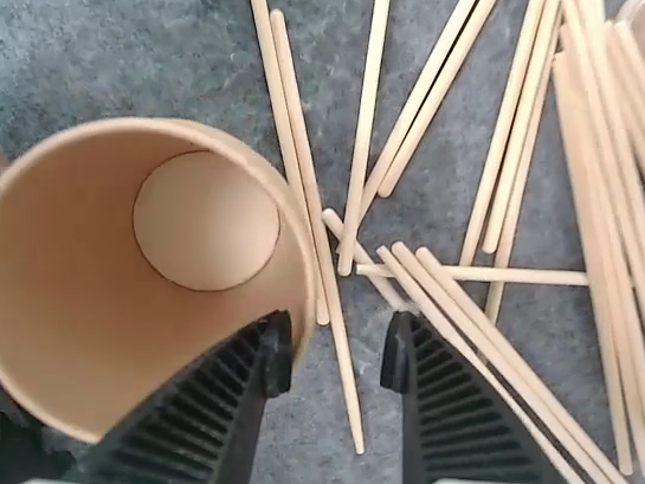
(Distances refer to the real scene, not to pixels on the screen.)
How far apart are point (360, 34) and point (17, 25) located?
131 millimetres

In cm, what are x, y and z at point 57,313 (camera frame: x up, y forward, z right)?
(-2.0, 15.1, -7.4)

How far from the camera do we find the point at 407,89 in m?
0.21

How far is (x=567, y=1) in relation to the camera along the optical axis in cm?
20.5

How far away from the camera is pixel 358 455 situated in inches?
9.85

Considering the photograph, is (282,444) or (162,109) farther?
(282,444)

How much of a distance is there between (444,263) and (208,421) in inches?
6.09

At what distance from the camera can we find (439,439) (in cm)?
9.1

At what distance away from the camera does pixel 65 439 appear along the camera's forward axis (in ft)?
0.80

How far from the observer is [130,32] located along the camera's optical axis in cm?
20.8

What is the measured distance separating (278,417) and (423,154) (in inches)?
5.29

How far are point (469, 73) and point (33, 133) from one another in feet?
0.57

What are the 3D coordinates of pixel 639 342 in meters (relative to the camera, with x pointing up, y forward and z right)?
(-0.044, 0.229, 0.138)

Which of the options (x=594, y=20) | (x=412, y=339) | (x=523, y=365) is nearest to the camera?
(x=412, y=339)

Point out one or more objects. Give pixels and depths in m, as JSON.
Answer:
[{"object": "cup", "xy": [64, 291], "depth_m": 0.155}]

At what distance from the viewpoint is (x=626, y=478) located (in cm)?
25.6

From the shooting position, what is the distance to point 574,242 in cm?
22.9
